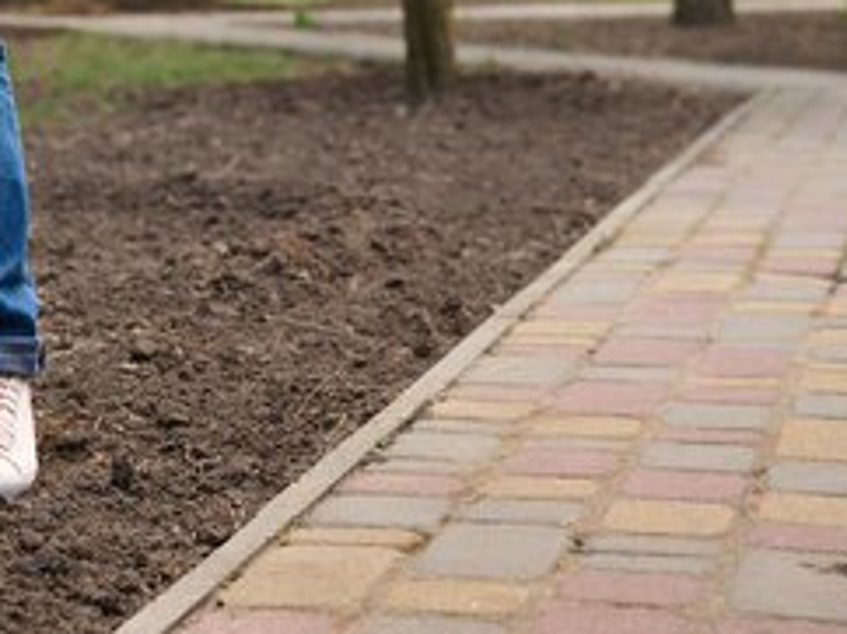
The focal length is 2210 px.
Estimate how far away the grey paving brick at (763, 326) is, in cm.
425.4
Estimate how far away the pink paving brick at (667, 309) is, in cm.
444.1
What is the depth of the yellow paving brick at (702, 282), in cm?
474.6
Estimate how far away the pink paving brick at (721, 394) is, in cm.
368.9
